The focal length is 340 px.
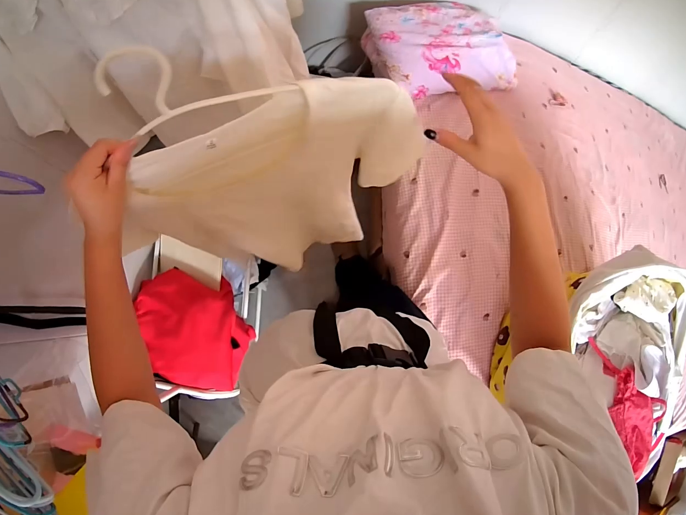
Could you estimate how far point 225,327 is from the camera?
854 mm

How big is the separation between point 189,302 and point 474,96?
0.830m

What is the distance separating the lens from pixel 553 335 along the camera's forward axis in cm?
31.8

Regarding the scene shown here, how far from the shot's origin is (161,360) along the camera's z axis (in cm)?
79.9

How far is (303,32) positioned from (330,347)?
1.235m

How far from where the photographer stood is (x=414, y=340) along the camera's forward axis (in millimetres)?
420

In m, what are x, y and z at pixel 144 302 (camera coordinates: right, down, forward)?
(-0.571, 0.127, 0.847)

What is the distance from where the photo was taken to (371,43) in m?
0.860

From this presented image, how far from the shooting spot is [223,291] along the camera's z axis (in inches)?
36.20

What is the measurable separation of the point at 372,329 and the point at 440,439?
0.237 m

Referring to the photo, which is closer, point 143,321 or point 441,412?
point 441,412

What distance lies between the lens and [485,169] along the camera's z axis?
12.85 inches

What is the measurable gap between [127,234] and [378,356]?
41.0 cm

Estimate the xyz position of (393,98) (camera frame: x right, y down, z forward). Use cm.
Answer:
(5.2, -15.3, 29.9)

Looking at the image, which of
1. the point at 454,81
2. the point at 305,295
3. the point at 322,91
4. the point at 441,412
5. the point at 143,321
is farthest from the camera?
the point at 305,295

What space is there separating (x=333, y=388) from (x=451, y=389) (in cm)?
9.6

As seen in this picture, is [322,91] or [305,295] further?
[305,295]

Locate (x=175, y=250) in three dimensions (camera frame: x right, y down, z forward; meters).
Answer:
(-0.544, -0.028, 1.006)

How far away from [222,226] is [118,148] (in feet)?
0.718

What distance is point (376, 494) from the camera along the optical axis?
0.150 metres

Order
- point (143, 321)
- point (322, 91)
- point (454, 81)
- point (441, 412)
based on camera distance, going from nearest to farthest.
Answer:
1. point (441, 412)
2. point (322, 91)
3. point (454, 81)
4. point (143, 321)

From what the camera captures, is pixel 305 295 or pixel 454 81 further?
pixel 305 295

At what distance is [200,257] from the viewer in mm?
974
